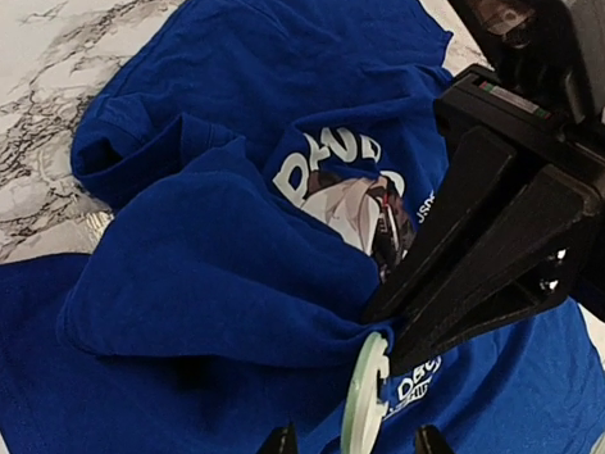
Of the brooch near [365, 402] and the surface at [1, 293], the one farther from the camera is the surface at [1, 293].
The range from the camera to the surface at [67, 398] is 18.0 centimeters.
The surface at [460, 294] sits 11.6 centimeters from the camera.
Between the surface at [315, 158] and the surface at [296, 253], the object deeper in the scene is the surface at [315, 158].
